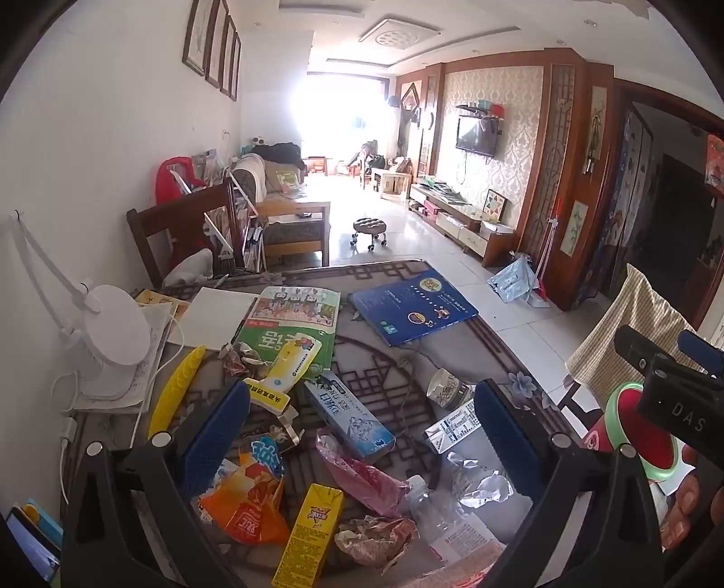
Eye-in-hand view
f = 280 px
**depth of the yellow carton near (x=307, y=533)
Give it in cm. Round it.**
I'd estimate 20 centimetres.

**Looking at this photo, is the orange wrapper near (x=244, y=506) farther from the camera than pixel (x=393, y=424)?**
No.

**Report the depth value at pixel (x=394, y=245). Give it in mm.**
Looks like 2801 millimetres.

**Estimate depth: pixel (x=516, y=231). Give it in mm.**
Close to 2418 millimetres.

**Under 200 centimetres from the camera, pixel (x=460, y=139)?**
No.

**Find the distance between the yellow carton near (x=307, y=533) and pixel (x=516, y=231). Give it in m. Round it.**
Around 2.89 metres, point to point.

